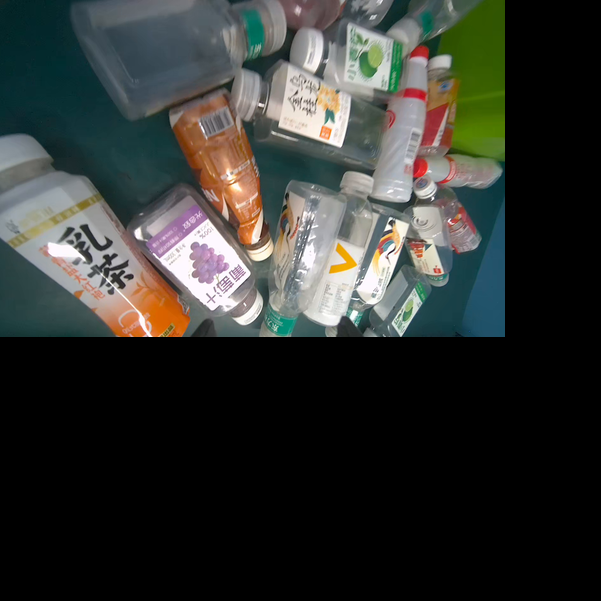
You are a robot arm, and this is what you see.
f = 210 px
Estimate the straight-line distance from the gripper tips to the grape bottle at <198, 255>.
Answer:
My estimate: 12.9 centimeters.
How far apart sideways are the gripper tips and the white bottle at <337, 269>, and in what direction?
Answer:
About 7.7 centimeters to the right.
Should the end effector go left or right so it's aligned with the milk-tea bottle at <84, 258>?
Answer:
Left, judging by the image.
